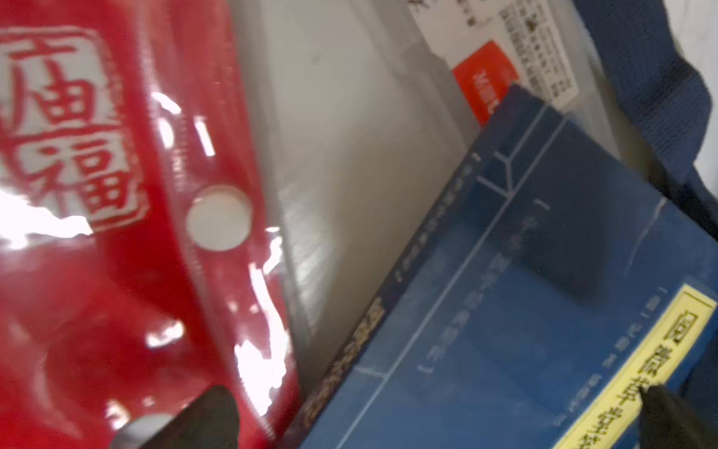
For point 314,322 and point 254,135, whose distance to the camera is larger?
Between point 314,322 and point 254,135, the greater distance from the camera belongs to point 314,322.

Checking: how far is point 534,89 from point 704,182?
The estimated distance from point 704,182 to point 534,89 is 0.091m.

State how much farther from the camera point 704,182 is than point 326,109.
The distance from the camera to point 704,182 exceeds that to point 326,109 by 0.034m.

What is the true 3D distance from point 314,322 to point 344,197?
Straight-line distance, point 314,322 to point 344,197: 0.034m.

Measure point 125,142 to point 254,135, straight line.
Point 125,142 and point 254,135 sit about 0.023m from each other.

what depth is point 534,89 at
Point 534,89 appears at a camera distance of 0.095m.

Point 125,142 is how far from the camera?
Point 125,142 is at a depth of 0.086m.

